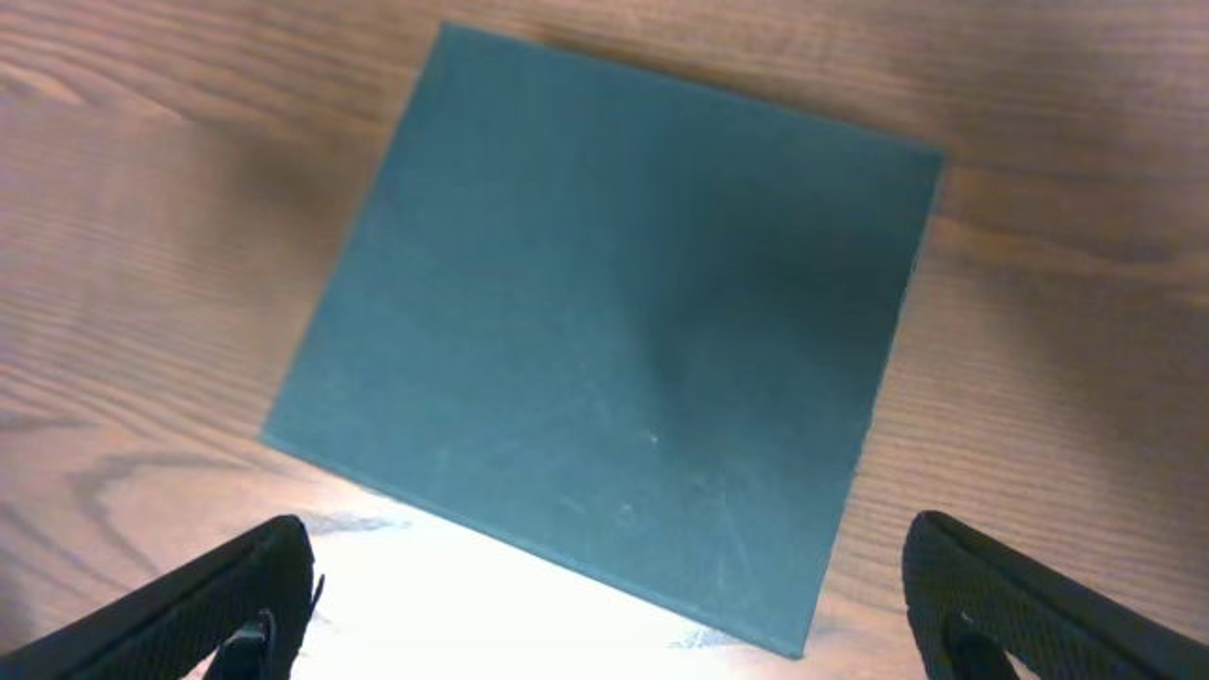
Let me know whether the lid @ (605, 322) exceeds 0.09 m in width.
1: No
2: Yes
2

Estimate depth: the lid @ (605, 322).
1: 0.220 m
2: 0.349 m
1

